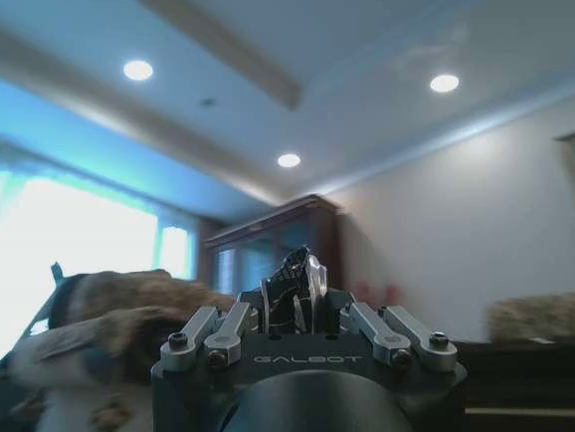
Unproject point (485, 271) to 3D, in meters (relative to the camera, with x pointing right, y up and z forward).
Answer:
(1.412, -0.394, 2.818)

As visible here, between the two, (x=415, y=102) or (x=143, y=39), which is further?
(x=415, y=102)

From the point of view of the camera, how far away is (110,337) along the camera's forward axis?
3.412ft

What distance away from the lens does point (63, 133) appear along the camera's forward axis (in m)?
3.136

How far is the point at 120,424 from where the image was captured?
923mm

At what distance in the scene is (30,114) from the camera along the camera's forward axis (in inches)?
113.99

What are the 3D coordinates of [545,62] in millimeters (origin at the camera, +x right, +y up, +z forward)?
(1840, 1099, 2804)

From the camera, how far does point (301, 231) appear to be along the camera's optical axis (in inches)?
141.58

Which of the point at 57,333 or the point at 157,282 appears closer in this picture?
the point at 57,333

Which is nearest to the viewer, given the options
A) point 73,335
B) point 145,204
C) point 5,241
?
point 73,335

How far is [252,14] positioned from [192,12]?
0.390 meters

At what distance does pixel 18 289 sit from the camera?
10.262 ft

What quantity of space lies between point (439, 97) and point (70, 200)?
3.430 m

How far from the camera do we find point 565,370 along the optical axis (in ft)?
2.046

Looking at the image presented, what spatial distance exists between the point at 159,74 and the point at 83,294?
184.5 centimetres

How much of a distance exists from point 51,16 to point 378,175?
2847mm

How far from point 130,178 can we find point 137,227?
1.824 ft

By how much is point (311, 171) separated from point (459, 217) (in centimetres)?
158.5

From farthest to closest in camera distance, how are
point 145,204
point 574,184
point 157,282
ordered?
point 145,204 > point 574,184 > point 157,282

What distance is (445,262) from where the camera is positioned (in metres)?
3.031

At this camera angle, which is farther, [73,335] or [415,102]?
[415,102]

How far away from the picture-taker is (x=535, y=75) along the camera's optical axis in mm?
2912

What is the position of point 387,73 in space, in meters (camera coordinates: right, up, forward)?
(0.737, 1.058, 2.887)
